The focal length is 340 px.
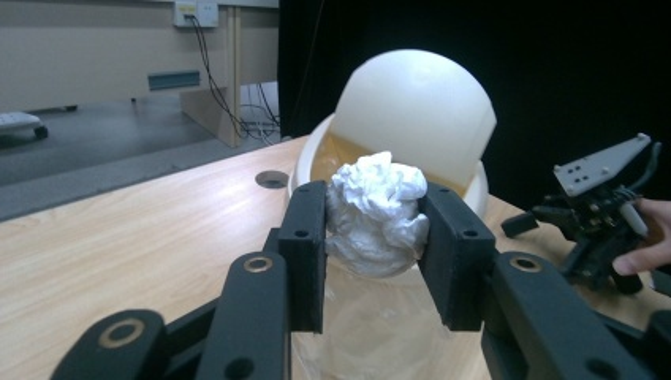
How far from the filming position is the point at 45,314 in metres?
0.27

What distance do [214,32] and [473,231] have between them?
1.59 metres

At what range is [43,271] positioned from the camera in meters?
0.30

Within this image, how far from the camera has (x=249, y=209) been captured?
1.372 ft

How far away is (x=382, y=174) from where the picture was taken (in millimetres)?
98

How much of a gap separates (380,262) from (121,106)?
232.9 centimetres

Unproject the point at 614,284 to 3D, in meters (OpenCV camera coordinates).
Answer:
(0.326, 0.110, 0.395)

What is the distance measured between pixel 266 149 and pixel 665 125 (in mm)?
793

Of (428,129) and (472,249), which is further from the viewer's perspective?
(428,129)

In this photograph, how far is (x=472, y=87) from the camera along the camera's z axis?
7.39 inches

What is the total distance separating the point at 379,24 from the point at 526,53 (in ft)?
1.74

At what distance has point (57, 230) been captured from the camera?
0.34 metres

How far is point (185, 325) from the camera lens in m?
0.06

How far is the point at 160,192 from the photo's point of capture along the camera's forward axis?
421 millimetres

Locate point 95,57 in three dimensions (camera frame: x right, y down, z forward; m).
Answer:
(-0.822, -0.454, 1.171)

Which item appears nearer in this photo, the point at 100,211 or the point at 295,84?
the point at 100,211

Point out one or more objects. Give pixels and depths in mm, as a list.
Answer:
- crumpled white paper ball (375, 212): 91 mm

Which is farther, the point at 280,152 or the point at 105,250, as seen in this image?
the point at 280,152
